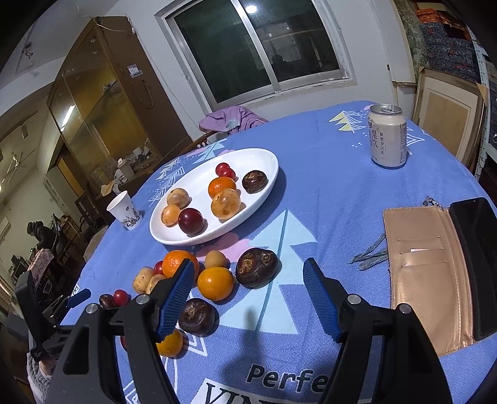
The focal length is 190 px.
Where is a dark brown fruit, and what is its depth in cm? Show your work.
Location: (257, 264)
Edge pixels: (240, 283), (272, 251)
Size in pixels = √((272 - 240)² + (283 - 251)²) = 45 px
Physical size ≈ 4.7 cm
Distance = focal length · physical size / size in pixels = 190 · 4.7 / 45 = 19.8 cm
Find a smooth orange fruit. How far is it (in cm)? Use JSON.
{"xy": [214, 282], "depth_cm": 18.0}
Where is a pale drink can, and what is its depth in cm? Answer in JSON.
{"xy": [387, 124], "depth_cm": 19.1}
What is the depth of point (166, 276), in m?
0.212
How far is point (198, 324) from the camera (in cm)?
15.9
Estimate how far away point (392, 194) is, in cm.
20.1
